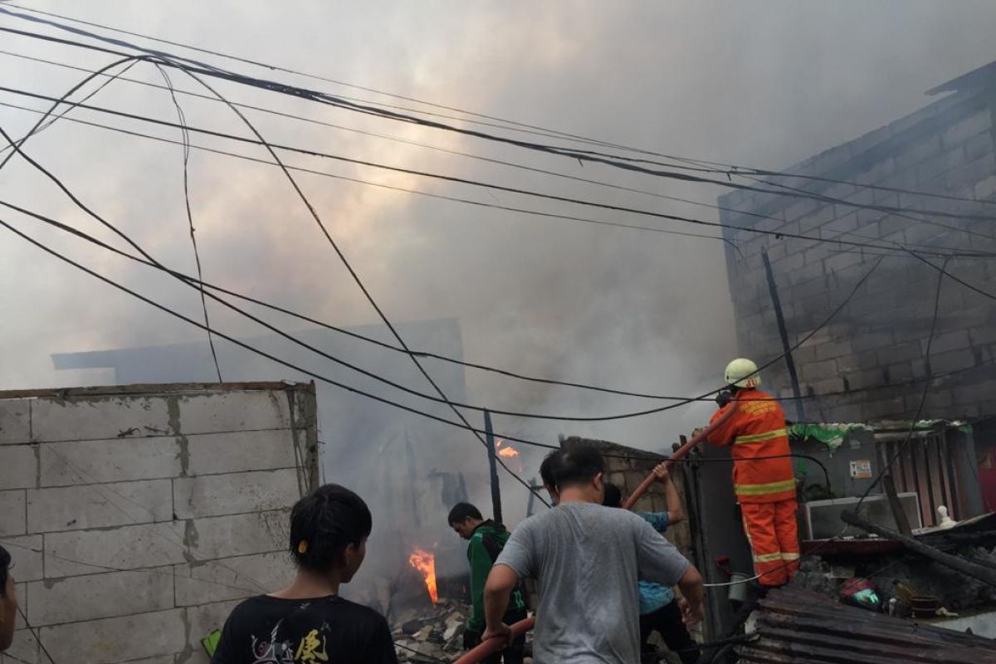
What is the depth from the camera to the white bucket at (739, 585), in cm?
604.7
